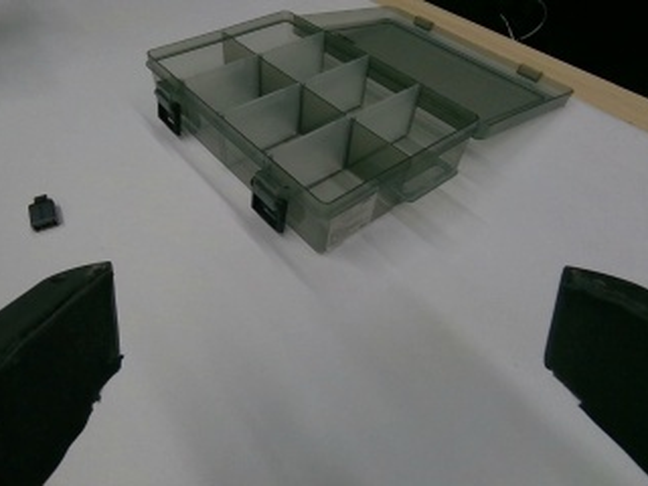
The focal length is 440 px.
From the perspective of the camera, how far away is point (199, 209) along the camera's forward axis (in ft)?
0.874

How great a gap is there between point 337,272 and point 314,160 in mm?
73

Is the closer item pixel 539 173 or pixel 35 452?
pixel 35 452

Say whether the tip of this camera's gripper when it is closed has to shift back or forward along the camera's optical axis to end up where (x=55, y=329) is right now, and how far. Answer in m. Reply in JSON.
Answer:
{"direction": "back", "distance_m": 0.047}

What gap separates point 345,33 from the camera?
1.360ft

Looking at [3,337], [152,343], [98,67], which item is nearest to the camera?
[3,337]

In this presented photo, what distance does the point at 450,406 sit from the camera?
20.0 cm

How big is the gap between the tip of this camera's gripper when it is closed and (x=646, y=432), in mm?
68

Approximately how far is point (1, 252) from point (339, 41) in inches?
10.64

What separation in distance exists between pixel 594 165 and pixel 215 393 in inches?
11.62

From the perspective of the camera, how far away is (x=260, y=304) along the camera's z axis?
0.742 ft

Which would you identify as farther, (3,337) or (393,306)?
(393,306)

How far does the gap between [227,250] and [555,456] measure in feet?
0.600

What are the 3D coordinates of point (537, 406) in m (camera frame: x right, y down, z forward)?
(0.095, 0.073, 0.204)

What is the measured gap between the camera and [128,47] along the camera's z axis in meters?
0.393

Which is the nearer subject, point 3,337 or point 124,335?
point 3,337

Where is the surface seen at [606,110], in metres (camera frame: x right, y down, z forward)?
(0.221, -0.105, 0.365)

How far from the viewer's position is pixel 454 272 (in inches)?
9.86

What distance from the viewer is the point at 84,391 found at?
0.073 metres

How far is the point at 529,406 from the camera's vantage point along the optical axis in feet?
0.668

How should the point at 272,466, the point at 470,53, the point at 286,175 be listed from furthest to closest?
1. the point at 470,53
2. the point at 286,175
3. the point at 272,466

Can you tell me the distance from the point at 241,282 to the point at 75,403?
0.537 ft

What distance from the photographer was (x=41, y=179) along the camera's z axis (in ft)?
0.899

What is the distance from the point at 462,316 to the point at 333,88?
181 millimetres

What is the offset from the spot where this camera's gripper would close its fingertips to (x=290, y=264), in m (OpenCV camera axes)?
(-0.018, 0.003, 0.132)

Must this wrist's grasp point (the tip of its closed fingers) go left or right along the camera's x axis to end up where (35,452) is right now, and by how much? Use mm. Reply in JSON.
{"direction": "left", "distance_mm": 41}

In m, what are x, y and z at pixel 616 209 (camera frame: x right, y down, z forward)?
(0.184, -0.021, 0.294)
